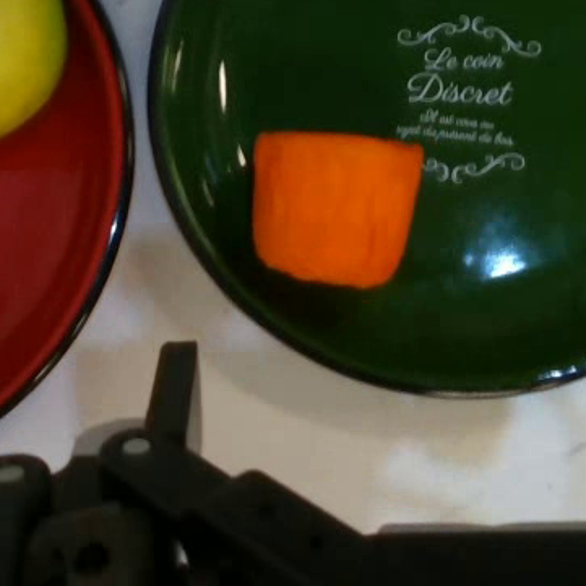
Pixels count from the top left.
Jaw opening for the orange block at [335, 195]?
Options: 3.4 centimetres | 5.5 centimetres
5.5 centimetres
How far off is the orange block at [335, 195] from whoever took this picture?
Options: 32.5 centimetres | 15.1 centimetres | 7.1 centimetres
32.5 centimetres
